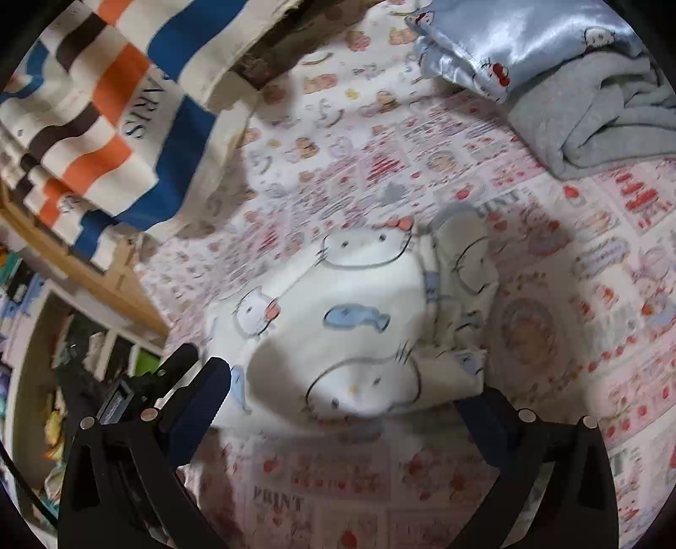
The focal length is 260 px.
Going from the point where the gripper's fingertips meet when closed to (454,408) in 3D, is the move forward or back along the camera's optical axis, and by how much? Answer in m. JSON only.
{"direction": "back", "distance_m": 0.026}

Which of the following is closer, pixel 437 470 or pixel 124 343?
pixel 437 470

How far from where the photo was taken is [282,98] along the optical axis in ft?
0.876

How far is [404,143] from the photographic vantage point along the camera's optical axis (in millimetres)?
249

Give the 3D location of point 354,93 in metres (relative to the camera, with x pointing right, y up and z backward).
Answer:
(0.020, 0.242, -0.263)

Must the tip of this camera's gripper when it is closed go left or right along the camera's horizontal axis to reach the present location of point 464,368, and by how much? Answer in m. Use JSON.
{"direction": "right", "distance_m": 0.043}

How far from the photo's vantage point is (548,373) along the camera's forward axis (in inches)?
3.17

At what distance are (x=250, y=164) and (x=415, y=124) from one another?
0.808 feet

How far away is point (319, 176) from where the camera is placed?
0.338 m

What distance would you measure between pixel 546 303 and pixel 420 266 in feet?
0.224

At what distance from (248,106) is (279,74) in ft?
0.193

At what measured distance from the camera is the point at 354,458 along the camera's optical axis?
0.118 meters

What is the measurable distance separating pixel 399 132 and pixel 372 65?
3.89 inches

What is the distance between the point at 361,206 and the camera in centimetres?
23.5

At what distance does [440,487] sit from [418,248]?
0.378ft

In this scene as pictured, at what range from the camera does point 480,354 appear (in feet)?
0.265

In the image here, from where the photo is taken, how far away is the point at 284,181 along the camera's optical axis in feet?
1.246

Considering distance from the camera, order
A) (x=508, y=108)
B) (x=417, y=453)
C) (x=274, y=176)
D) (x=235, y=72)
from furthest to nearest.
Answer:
(x=274, y=176)
(x=235, y=72)
(x=508, y=108)
(x=417, y=453)

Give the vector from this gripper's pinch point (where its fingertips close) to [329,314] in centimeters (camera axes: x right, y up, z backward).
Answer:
(-0.5, 2.3, 1.2)

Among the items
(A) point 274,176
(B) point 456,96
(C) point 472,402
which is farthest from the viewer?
(A) point 274,176

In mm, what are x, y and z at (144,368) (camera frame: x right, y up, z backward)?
(-964, -414, -975)

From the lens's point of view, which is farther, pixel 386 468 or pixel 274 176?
pixel 274 176

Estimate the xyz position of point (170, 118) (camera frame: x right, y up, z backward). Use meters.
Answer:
(-0.222, 0.221, -0.237)

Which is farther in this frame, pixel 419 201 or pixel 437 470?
pixel 419 201

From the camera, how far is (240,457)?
0.548 feet

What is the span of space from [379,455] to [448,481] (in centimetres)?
4.0

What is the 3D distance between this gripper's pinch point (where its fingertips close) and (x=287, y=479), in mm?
98
